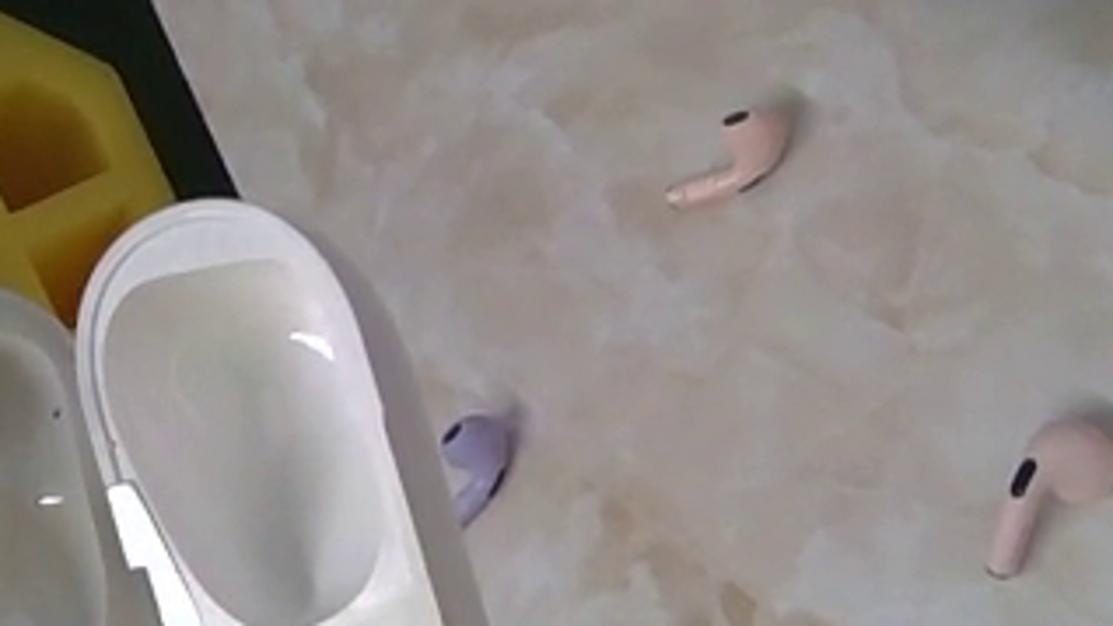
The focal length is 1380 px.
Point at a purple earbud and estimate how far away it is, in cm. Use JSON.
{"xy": [477, 445], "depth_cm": 33.3}
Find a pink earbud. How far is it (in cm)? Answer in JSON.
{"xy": [1069, 463], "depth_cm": 25.4}
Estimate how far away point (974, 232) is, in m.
0.288
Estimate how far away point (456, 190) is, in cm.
37.6
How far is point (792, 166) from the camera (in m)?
0.318
